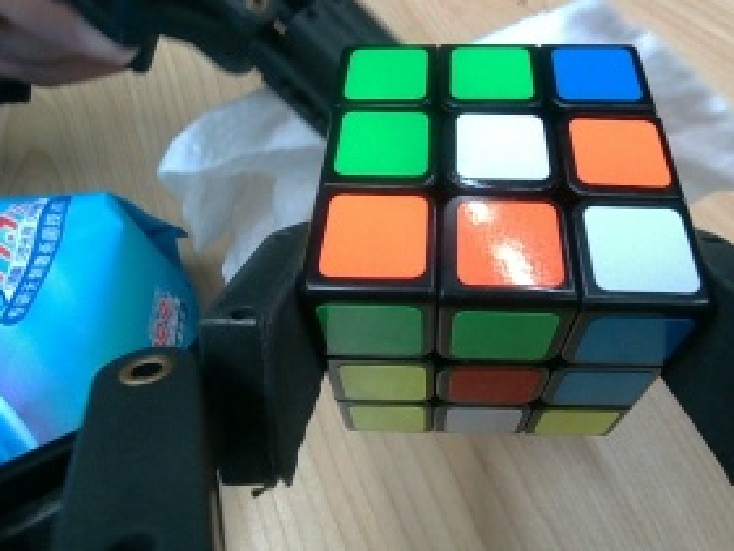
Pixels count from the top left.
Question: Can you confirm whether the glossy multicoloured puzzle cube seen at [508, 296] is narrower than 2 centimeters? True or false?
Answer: False

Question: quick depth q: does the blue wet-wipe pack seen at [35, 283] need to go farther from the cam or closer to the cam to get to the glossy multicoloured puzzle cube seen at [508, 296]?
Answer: closer

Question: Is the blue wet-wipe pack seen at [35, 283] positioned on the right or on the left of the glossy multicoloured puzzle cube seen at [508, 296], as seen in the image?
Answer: left

